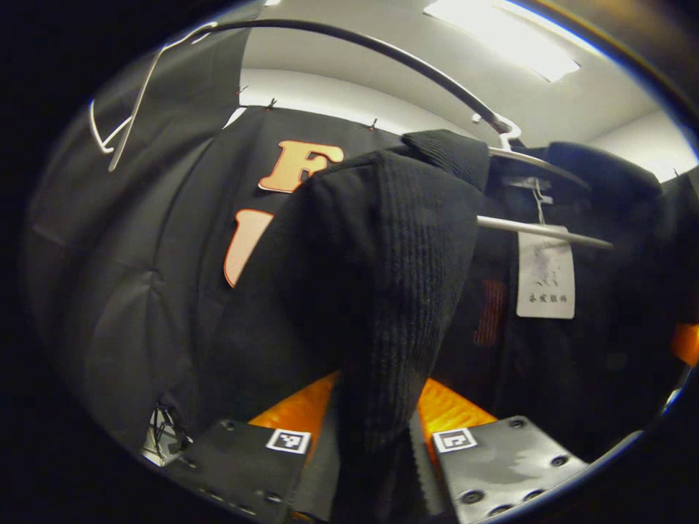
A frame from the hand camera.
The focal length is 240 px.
- Please tell me the depth of the spot at pixel [226, 263] as seen from the camera. Tell me briefly.
- The camera is 661 mm from the spot at pixel [226, 263].
- distance camera the paper tag at [545, 280]
Tell me briefly.
- About 125 mm from the camera.
- Checking: how far is the spot at pixel [515, 164] from my camera right now? Tell me briefly.
- The spot at pixel [515, 164] sits about 165 mm away.
- Please report the distance between the lens and the spot at pixel [224, 247]. Tell me briefly.
- The camera is 686 mm from the spot at pixel [224, 247].
- What distance separates the spot at pixel [239, 200] from the camera? Tell me briefly.
- Looks like 725 mm.
